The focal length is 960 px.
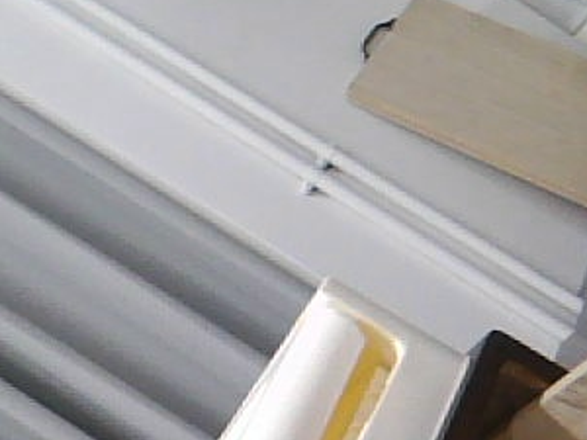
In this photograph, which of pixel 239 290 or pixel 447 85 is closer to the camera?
pixel 239 290

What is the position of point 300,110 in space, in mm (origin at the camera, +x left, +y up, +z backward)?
(-8, 142, -1263)

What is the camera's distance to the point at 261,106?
47.94 inches

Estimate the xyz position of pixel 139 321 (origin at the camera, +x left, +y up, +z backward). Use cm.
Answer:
(16.2, -10.7, -100.4)

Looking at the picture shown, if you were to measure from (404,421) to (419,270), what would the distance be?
2.578ft

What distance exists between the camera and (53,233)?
1.00m

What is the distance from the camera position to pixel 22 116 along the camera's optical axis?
1.11 meters

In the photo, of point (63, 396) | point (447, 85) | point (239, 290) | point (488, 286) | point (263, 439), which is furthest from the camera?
point (447, 85)

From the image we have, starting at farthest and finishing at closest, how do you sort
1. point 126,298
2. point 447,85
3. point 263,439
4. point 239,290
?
point 447,85 > point 239,290 > point 126,298 > point 263,439

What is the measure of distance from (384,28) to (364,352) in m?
1.07

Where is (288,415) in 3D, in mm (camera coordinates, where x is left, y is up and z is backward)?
(2, -78, -381)

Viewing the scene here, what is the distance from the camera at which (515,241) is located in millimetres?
1244

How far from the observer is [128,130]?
114.5cm

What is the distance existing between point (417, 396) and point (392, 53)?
102.3 centimetres

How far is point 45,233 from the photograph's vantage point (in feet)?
3.29

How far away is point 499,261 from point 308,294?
0.852 ft

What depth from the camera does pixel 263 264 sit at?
1099mm

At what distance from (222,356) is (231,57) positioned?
455 mm

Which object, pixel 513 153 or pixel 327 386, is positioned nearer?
pixel 327 386

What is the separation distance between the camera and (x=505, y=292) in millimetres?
1176

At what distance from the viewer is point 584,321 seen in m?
1.14

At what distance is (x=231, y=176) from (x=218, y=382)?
273 mm

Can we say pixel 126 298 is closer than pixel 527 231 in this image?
Yes
